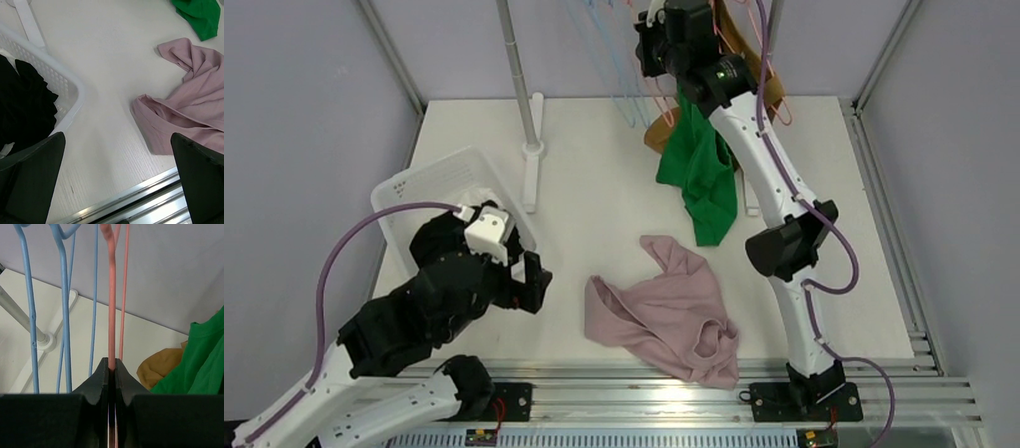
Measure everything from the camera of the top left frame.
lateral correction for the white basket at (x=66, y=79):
Left by 9.4 centimeters.
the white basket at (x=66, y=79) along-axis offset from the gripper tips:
16.0 centimeters.
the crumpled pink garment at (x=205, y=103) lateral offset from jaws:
Right by 18.1 centimeters.
